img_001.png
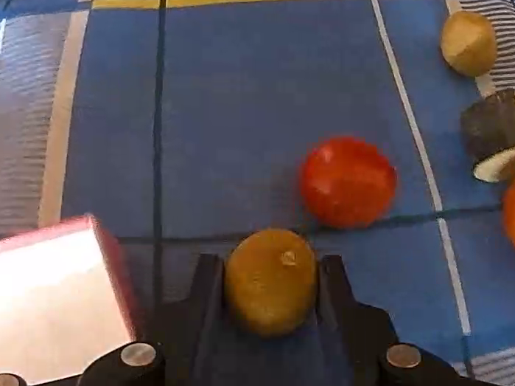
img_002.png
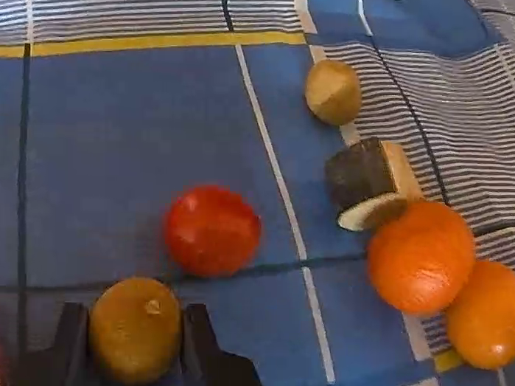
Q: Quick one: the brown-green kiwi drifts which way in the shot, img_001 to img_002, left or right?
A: left
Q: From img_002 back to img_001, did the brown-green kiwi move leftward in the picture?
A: no
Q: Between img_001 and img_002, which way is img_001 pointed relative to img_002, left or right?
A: left
